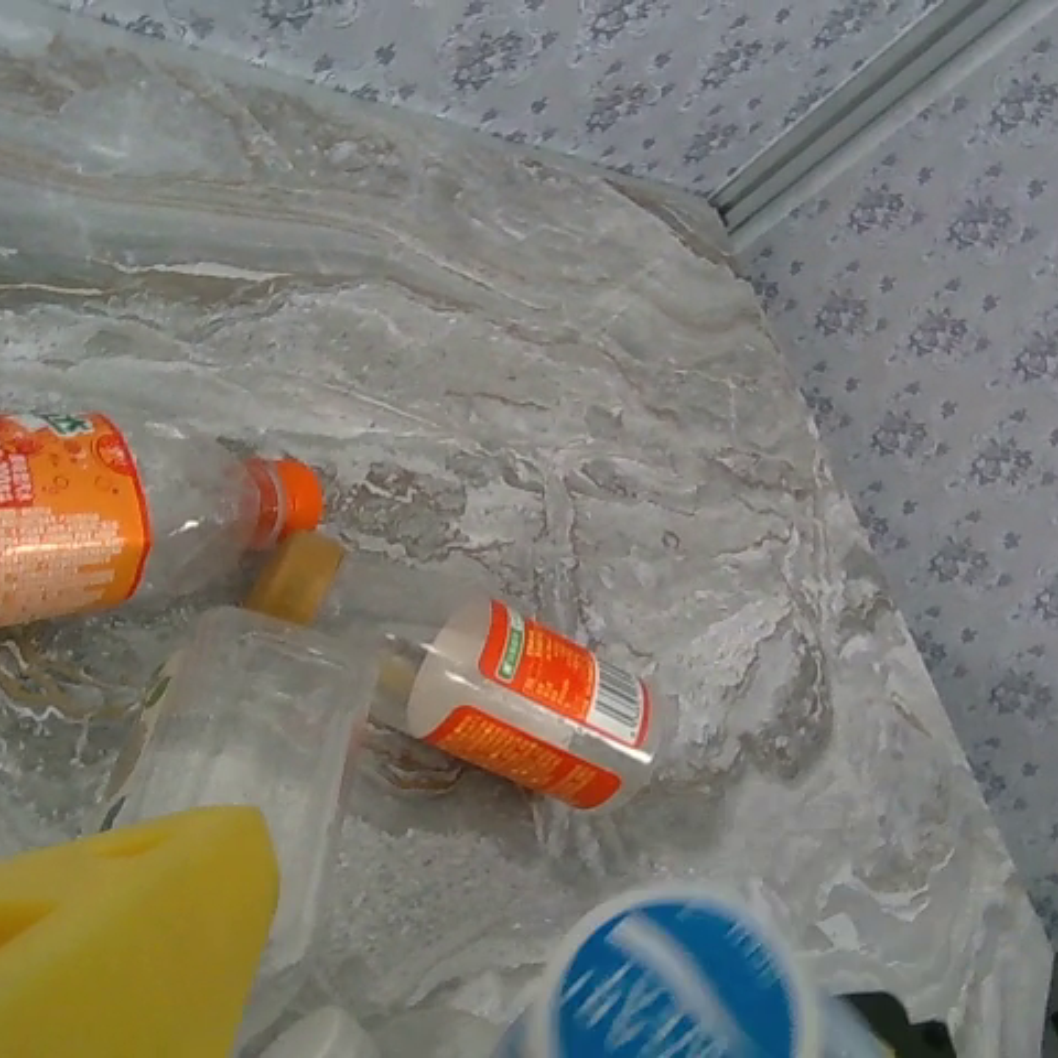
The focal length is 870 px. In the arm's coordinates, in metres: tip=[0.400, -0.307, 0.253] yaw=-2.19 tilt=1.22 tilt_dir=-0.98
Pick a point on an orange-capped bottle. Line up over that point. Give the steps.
Orange-capped bottle: pixel (71, 512)
Going straight down, the gripper lands at: (68, 1029)
Error right in the image ≈ -0.056 m
Error up in the image ≈ 0.113 m
Image right, in the arm's axes = (cos(yaw), sin(yaw)) = (cos(-2.19), sin(-2.19)) = (-0.580, -0.814)
Image up, in the arm's axes = (-sin(yaw), cos(yaw)) = (0.814, -0.580)
Move = error right × image right + error up × image up = -0.056 × (-0.580, -0.814) + 0.113 × (0.814, -0.580) = (0.124, -0.020) m
Target = tip + move = (0.400, -0.307) + (0.124, -0.020) = (0.524, -0.327) m
Distance to move = √(0.124² + (-0.020)²) = 0.126 m
Lined up to begin with (within 0.02 m)? 0.126 ≥ 0.02, so no
